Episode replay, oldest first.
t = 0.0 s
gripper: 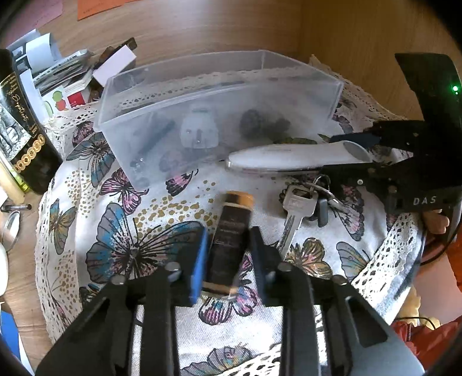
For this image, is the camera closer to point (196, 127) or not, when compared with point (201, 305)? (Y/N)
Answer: N
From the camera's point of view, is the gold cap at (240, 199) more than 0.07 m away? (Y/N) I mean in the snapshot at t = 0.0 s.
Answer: Y
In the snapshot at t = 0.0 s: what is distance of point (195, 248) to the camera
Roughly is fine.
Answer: Roughly 0.09 m
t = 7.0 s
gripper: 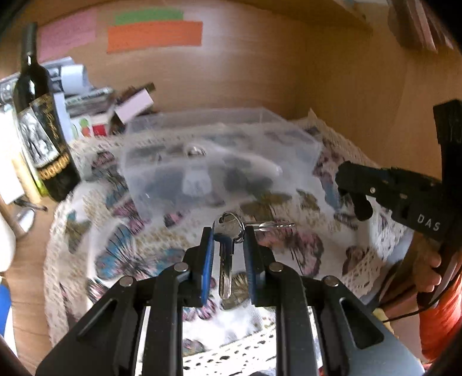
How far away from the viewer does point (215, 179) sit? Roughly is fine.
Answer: Roughly 0.20 m
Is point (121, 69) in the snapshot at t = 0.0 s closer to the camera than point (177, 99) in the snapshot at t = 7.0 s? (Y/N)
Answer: Y
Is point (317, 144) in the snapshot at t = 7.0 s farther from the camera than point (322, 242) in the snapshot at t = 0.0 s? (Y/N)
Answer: Y
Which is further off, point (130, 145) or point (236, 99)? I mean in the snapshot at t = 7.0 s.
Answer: Point (236, 99)
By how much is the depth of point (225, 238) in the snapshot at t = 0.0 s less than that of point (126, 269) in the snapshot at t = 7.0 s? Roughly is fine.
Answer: 0.03 m
